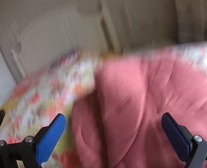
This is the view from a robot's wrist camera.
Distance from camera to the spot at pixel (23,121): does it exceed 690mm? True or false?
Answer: False.
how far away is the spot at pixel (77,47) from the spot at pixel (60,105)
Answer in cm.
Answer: 100.6cm.
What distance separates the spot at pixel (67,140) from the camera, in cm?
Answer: 26.3cm.
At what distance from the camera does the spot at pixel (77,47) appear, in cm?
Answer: 123.9cm.
